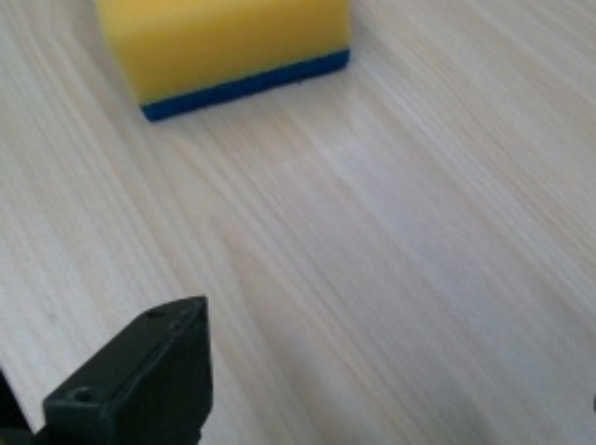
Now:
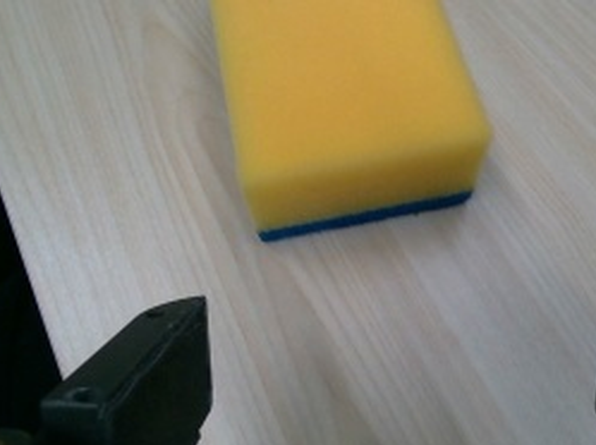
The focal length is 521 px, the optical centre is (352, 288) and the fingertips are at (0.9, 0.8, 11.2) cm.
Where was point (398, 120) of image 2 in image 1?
out of view
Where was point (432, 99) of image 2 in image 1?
out of view
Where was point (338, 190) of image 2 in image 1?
[211, 48]
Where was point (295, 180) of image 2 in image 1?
[162, 34]
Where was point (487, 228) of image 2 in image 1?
[379, 99]
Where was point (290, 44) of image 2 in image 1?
out of view
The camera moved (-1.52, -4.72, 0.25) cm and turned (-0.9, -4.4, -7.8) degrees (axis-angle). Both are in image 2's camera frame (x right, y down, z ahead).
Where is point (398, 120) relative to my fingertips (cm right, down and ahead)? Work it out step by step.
Same point in image 1: out of view, so can't triangulate
Estimated depth ≈ 14.0 cm
Right of the camera = (x - centre x) · depth / focal length = (398 - 352) · 14.0 / 521 = 1.2 cm
Down from the camera = (y - centre y) · depth / focal length = (120 - 288) · 14.0 / 521 = -4.5 cm
Offset = (right, down, depth) - fingertips = (1.2, -4.5, 14.0) - (0.9, 0.8, 11.2) = (0.3, -5.3, 2.8) cm
Would the fingertips close on that exact spot? no
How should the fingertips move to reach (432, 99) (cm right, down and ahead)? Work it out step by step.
Same point in image 1: out of view, so can't triangulate
Estimated depth ≈ 14.2 cm
Right of the camera = (x - centre x) · depth / focal length = (432 - 352) · 14.2 / 521 = 2.2 cm
Down from the camera = (y - centre y) · depth / focal length = (99 - 288) · 14.2 / 521 = -5.2 cm
Offset = (right, down, depth) - fingertips = (2.2, -5.2, 14.2) - (0.9, 0.8, 11.2) = (1.3, -6.0, 3.0) cm
Would the fingertips close on that exact spot? no
